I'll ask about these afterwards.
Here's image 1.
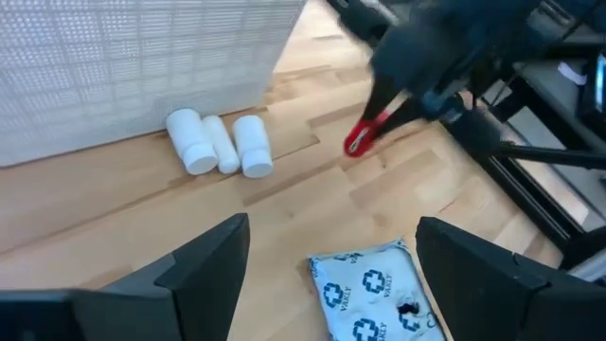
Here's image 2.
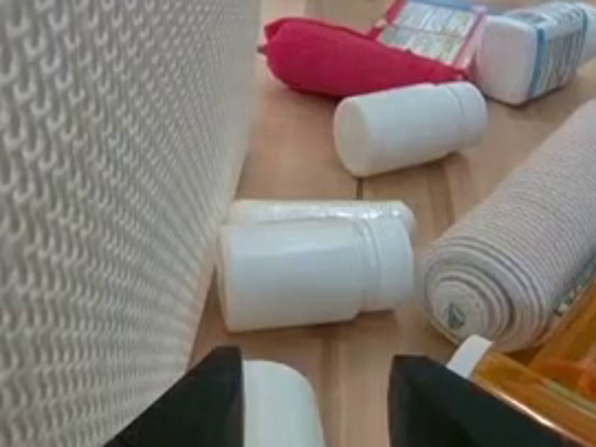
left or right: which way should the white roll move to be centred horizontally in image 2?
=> left
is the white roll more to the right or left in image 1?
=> left
